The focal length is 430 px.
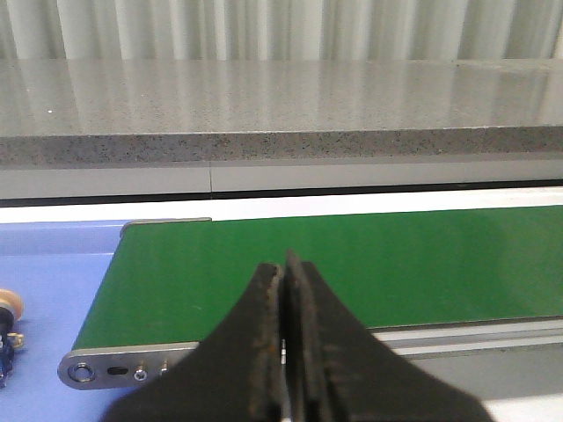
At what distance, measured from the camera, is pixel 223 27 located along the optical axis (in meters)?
1.02

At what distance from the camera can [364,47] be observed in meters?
1.08

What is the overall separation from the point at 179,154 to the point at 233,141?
0.239 feet

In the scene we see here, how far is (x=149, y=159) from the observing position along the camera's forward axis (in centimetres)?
55.9

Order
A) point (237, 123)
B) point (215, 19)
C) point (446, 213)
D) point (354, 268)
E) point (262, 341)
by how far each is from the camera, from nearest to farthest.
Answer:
point (262, 341) → point (354, 268) → point (446, 213) → point (237, 123) → point (215, 19)

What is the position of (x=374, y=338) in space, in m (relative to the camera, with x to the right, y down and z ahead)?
(0.016, 0.026, 0.076)

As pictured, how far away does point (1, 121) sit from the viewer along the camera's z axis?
57.4cm

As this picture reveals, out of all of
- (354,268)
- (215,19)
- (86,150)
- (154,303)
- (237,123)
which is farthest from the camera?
(215,19)

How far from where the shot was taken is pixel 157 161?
1.840ft

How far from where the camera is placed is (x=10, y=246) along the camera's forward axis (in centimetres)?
45.7

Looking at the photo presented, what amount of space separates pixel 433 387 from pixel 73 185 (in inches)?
23.28

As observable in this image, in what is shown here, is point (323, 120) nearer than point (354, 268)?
No

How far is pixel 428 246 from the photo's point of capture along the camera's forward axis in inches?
14.32

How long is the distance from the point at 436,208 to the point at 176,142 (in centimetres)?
34.8

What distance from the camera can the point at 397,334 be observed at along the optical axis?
0.27 metres

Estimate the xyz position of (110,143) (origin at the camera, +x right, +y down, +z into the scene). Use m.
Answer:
(-0.215, -0.060, 0.542)

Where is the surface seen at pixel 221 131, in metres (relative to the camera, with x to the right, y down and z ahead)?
(-0.079, -0.078, 0.557)

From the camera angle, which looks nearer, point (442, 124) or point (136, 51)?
point (442, 124)

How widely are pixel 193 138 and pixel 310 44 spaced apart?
60.6cm

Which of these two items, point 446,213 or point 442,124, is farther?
point 442,124

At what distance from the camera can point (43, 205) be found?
0.58m

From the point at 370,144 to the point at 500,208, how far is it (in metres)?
0.20

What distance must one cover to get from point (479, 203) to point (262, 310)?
0.56 m
